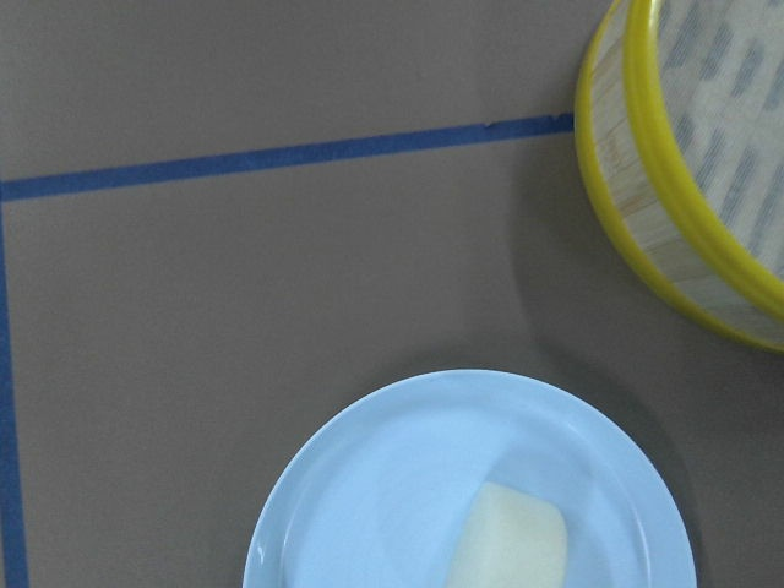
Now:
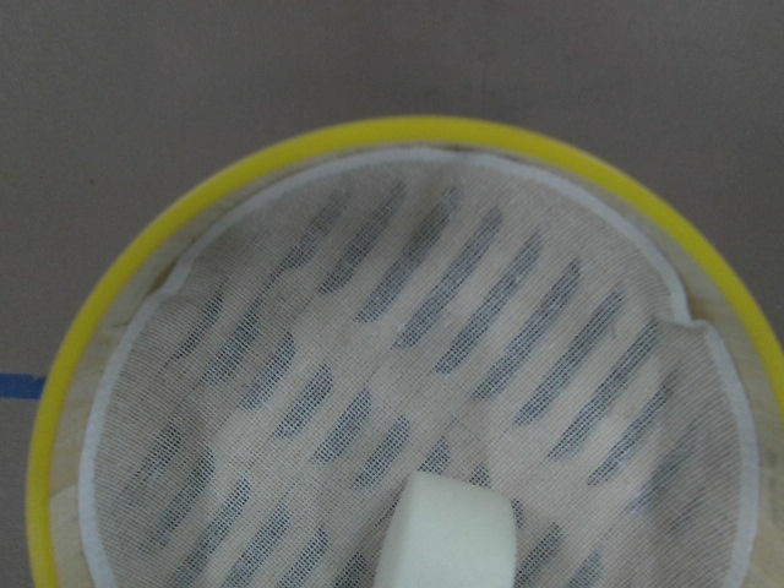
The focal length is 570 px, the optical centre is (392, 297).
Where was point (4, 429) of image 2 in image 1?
[470, 167]
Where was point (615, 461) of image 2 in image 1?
out of view
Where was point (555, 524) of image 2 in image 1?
out of view
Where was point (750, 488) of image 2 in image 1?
out of view
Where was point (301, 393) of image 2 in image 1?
[748, 57]
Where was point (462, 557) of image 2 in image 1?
out of view
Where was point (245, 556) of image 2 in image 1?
[736, 187]
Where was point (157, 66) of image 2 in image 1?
out of view
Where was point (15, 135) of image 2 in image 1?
out of view
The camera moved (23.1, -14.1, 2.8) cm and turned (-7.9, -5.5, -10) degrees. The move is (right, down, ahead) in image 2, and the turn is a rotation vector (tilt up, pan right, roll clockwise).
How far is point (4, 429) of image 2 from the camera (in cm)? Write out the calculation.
Match in image 1: (470, 167)
Lens distortion: small
Corrected for the turn = (470, 167) rotated by (7.9, 5.5, 10) degrees = (561, 100)
Parallax in x = 561 − 4 = 557 px
Pixels from centre = 561 − 392 = 169 px
Depth = (focal length × move right − pixels from centre × move ahead) / parallax = (570 × 23.1 − 169 × 2.8) / 557 = (13167 − 473.2) / 557 = 12693.8 / 557 = 22.8 cm
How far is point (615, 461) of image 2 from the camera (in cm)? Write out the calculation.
Match in image 1: out of view, so can't triangulate
Depth ≈ 18.8 cm
